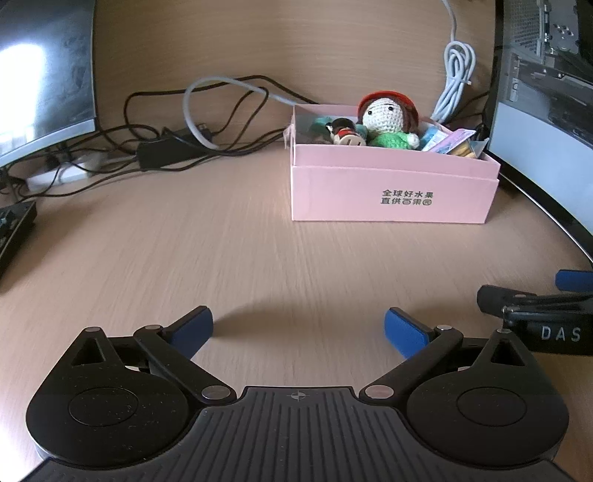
Of the spot at (196, 138) and the spot at (246, 266), the one farther from the camera is the spot at (196, 138).
The depth of the spot at (280, 283) is 18.8 centimetres.
Between the spot at (514, 228) and the spot at (177, 270), the one that lies farther from the camera is the spot at (514, 228).
Straight-line distance, the spot at (196, 138) to the spot at (246, 266): 27.1 centimetres.
Of the spot at (416, 164) and the spot at (161, 366), the more remote from the camera is the spot at (416, 164).
A string stretched from the spot at (280, 283) to the spot at (514, 228) would measure 26.7 centimetres.
